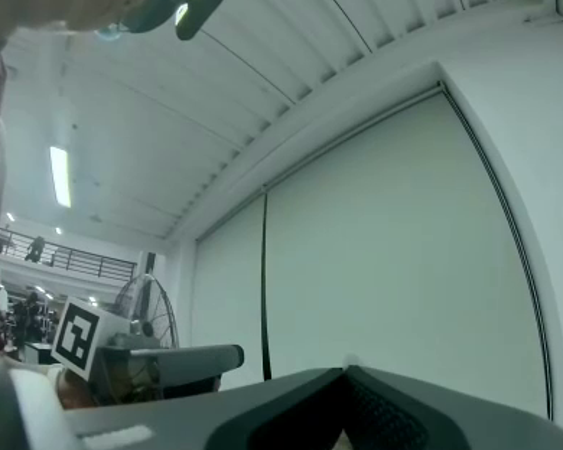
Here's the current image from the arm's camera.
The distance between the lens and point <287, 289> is 156 centimetres.
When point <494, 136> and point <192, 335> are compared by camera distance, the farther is point <192, 335>.
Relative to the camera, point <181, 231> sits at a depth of 339 centimetres.
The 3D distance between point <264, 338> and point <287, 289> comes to 45 centimetres.
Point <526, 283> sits 49 centimetres from the camera.
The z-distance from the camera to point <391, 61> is 118 centimetres.
